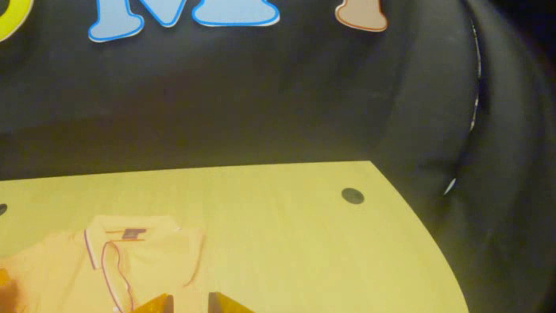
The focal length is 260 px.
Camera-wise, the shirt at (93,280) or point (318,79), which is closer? The shirt at (93,280).
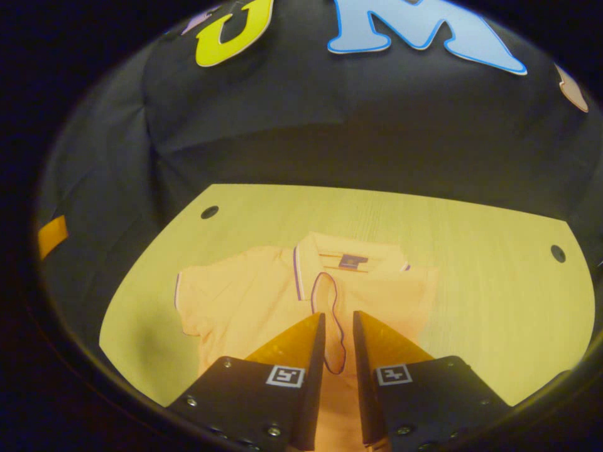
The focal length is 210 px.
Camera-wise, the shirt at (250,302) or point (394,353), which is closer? Point (394,353).
